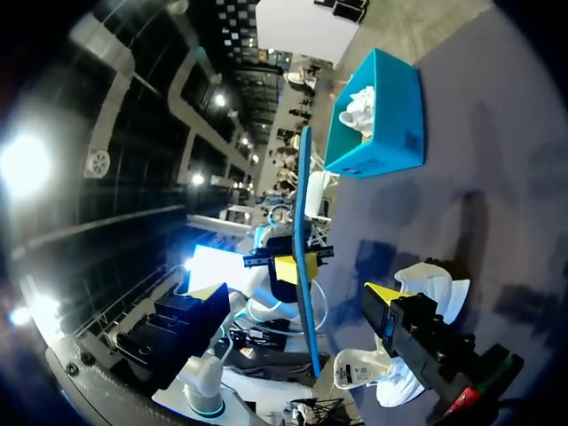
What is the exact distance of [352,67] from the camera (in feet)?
10.143

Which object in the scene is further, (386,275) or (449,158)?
(386,275)

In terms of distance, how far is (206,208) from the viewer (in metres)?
6.209

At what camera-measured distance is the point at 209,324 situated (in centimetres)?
7.6

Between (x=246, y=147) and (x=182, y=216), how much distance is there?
11.496 feet

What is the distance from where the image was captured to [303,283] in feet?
0.479

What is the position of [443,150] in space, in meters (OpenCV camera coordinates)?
(0.290, -0.134, 0.267)

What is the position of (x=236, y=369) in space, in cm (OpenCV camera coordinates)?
(-98.4, 248.3, 219.3)

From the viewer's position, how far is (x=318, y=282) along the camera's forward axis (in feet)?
3.087

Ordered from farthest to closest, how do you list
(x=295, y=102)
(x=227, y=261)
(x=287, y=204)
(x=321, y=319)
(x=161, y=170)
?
(x=295, y=102)
(x=161, y=170)
(x=287, y=204)
(x=227, y=261)
(x=321, y=319)

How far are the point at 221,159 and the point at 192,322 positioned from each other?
7.317 m

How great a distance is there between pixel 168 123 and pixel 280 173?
13.394 ft

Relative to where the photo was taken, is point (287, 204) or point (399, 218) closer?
point (399, 218)

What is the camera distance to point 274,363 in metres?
2.207

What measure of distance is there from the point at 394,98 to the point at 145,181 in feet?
17.182

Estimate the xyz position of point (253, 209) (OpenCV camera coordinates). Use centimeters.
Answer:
(-146.6, -28.1, 623.4)

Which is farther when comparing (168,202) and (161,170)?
(168,202)

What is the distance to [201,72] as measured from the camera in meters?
4.102

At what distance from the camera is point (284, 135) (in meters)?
6.378

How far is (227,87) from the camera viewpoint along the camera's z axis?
5.579 metres

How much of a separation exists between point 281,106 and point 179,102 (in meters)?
3.725

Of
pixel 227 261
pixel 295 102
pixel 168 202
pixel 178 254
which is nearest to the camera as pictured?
pixel 227 261

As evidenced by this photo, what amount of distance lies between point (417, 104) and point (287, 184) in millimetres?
5811
